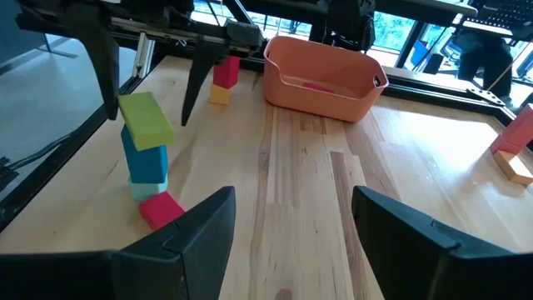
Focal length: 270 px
Dragging the lime-green bar at (148,125) to the right in the image: toward the centre or away from the centre?
A: toward the centre
B: away from the centre
A: toward the centre
If you read the image row by row starting at the top edge, which of the blue block at (146,161) or the red block at (160,209) comes up first?
A: the red block
B: the blue block
B: the blue block
Mirror this picture across its horizontal midline: is the teal block at (143,191) now right or left of centre?
A: right
B: left
B: left
